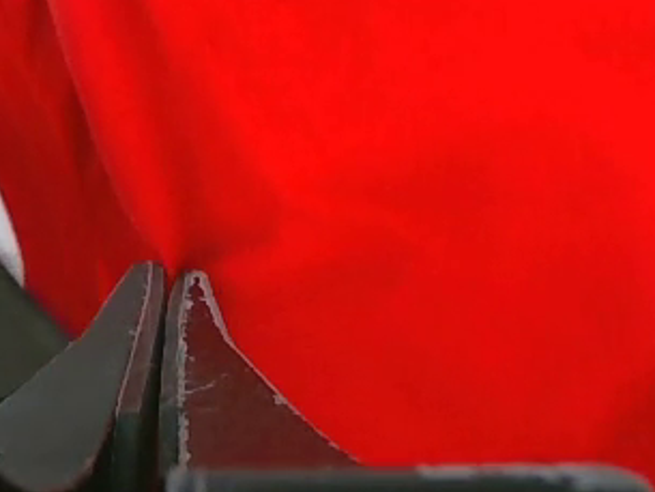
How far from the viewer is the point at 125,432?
0.080 meters

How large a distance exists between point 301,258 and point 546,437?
2.64 inches

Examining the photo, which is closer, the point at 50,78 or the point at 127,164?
the point at 127,164

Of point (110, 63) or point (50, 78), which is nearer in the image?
point (110, 63)

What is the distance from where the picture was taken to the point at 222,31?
20.0 cm

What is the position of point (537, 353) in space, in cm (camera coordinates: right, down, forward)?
(4.7, 2.4, 20.1)

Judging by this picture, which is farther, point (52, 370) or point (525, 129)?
point (525, 129)

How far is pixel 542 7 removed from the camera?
20.5cm

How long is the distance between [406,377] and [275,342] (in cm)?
3.1

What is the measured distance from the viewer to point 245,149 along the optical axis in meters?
0.196

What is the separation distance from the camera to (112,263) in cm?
21.0

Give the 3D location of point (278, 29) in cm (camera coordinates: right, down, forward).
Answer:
(-1.2, -5.4, 20.3)

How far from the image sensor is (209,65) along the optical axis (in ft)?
0.648

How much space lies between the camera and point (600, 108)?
8.02 inches

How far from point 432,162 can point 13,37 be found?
0.114 m

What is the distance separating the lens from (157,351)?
4.14 inches

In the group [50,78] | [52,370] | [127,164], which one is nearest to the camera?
[52,370]

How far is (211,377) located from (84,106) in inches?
4.52

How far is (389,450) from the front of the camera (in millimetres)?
198

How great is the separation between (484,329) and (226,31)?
0.305 ft

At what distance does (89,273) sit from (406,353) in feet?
0.267

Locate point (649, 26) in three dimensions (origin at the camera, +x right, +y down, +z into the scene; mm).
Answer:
(76, -53, 205)

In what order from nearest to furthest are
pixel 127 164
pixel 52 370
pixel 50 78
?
pixel 52 370 → pixel 127 164 → pixel 50 78
